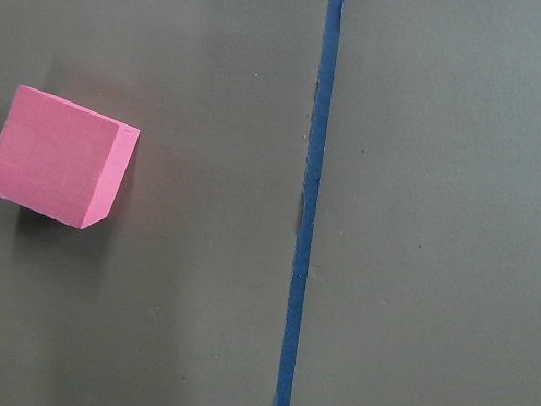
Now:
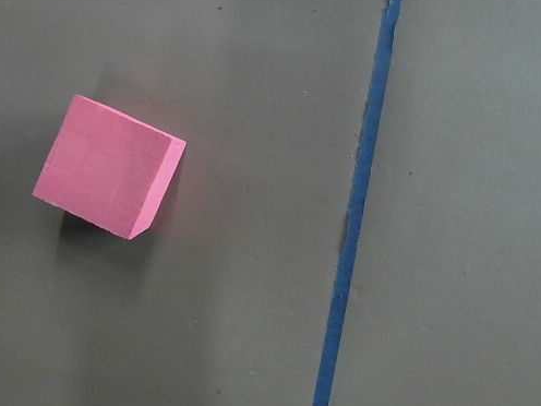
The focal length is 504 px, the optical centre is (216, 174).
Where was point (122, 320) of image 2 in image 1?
[84, 311]
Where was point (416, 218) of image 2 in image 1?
[370, 195]
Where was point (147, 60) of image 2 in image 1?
[96, 49]
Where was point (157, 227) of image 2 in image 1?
[115, 217]
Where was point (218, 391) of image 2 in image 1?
[184, 376]
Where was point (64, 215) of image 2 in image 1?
[19, 208]
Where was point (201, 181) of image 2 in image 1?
[156, 168]
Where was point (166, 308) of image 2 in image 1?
[128, 297]
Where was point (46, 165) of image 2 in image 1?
out of view
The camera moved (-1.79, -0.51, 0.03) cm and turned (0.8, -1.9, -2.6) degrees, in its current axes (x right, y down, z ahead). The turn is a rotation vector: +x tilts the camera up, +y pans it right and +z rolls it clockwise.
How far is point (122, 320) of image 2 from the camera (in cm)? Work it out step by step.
Match in image 1: (84, 311)
Lens distortion: small
Without the rotation = (84, 311) rotated by (-0.8, 1.9, 2.6) degrees = (95, 312)
Parallax in x = 95 - 122 = -27 px
Pixels from centre = 95 - 216 = -121 px
Depth = (focal length * move right - pixels from centre * move ahead) / parallax = (504 * (-1.79) - (-121) * 0.03) / (-27) = (-902.16 - (-3.63)) / (-27) = -898.53 / (-27) = 33.3 cm
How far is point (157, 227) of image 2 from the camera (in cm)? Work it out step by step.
Match in image 1: (115, 217)
Lens distortion: small
Without the rotation = (115, 217) rotated by (-0.8, 1.9, 2.6) degrees = (130, 220)
Parallax in x = 130 - 157 = -27 px
Pixels from centre = 130 - 216 = -86 px
Depth = (focal length * move right - pixels from centre * move ahead) / parallax = (504 * (-1.79) - (-86) * 0.03) / (-27) = (-902.16 - (-2.58)) / (-27) = -899.58 / (-27) = 33.3 cm
